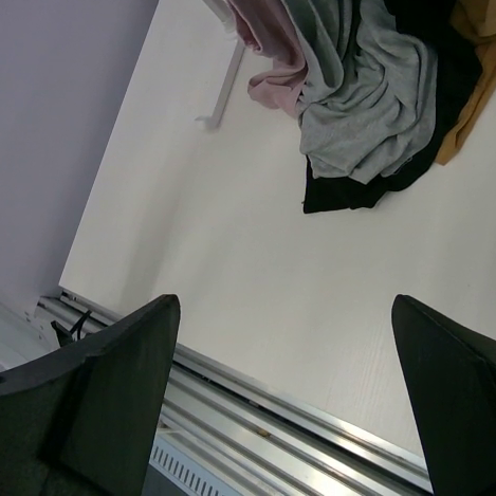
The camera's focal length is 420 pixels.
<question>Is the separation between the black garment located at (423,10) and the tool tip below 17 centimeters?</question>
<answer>no</answer>
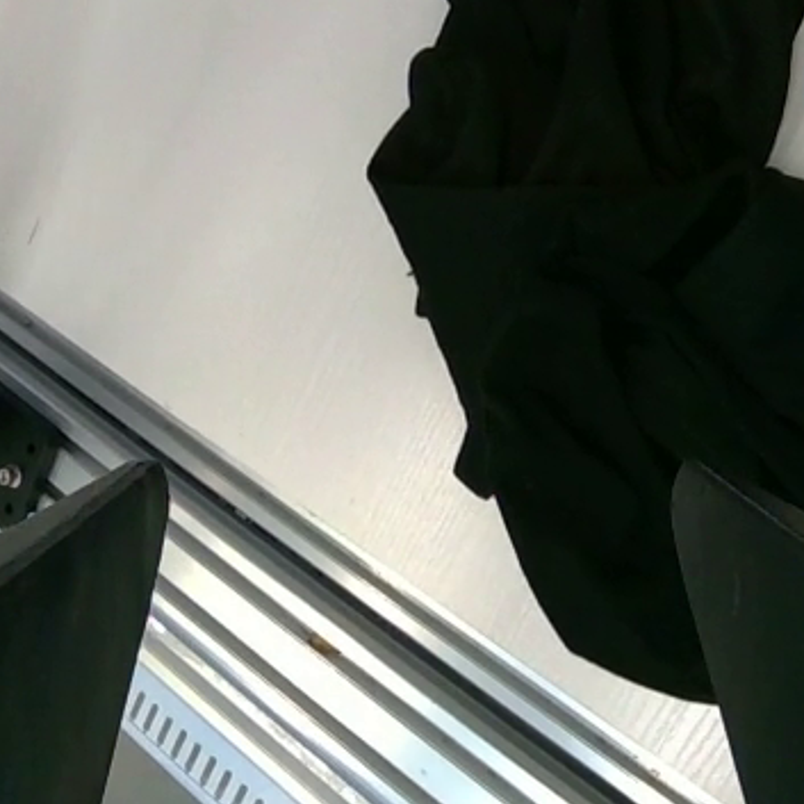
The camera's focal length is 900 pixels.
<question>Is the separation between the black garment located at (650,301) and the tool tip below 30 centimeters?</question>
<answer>yes</answer>
